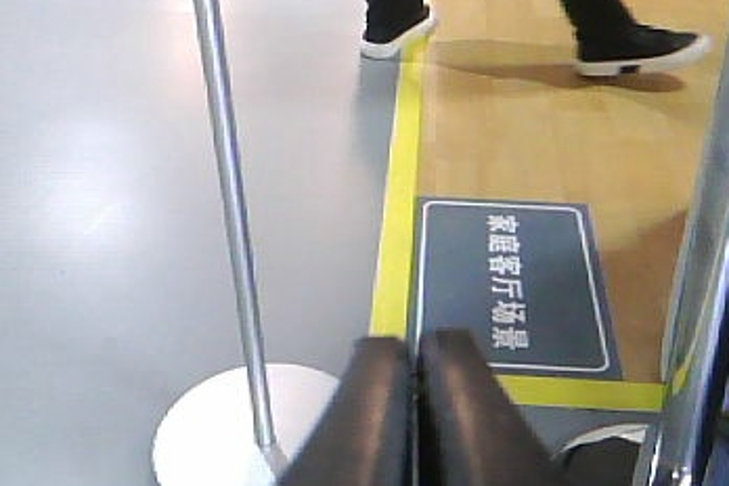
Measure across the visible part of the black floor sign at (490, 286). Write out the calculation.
True span ≈ 28.9 cm
Edge pixels: (415, 283), (601, 292)
Span in the image = √((601 - 415)² + (292 - 283)²) = 186 px
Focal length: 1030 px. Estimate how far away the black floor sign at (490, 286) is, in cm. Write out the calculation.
Depth = focal length · true span / span in the image = 1030 · 28.9 / 186 = 160.0 cm
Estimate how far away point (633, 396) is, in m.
1.407
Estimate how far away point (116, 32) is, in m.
2.411
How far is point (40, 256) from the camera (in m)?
1.669
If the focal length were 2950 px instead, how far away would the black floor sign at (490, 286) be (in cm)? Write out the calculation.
Depth = focal length · true span / span in the image = 2950 · 28.9 / 186 = 458.4 cm
